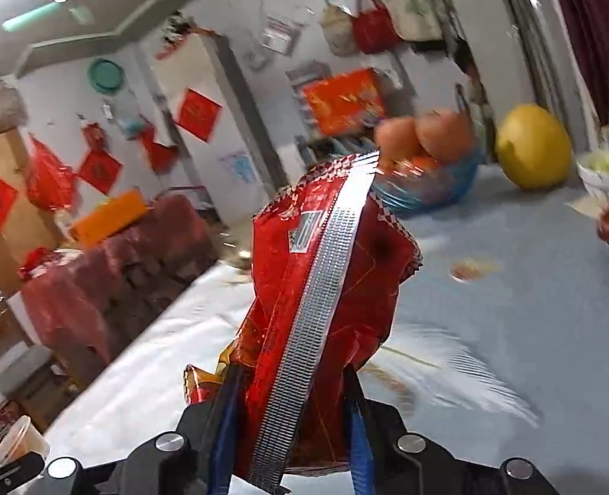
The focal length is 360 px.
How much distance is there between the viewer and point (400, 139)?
20.52 inches

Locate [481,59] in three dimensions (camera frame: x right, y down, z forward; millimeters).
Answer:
(1038, -1127, 1758)

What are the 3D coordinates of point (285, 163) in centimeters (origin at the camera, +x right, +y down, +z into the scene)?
(-12.1, -53.5, 226.9)

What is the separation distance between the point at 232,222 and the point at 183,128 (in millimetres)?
846

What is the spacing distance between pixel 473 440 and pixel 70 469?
20.9cm

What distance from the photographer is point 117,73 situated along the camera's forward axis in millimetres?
2655

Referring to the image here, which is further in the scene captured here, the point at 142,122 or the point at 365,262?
the point at 142,122

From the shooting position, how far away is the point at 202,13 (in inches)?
94.00

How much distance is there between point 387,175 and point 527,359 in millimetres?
368

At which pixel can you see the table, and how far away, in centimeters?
[557, 354], 20.6 centimeters

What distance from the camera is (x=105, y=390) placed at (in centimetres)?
38.8

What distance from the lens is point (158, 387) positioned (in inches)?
14.05

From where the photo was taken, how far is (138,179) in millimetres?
2808

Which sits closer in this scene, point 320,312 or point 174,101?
point 320,312

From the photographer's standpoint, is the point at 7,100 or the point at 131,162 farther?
the point at 131,162

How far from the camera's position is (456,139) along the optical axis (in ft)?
1.488

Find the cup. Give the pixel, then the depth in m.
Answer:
(19,442), 0.171 m

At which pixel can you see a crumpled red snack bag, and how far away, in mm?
(326,306), 93 mm

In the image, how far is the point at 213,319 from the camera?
1.530 feet

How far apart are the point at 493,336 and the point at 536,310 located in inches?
1.89
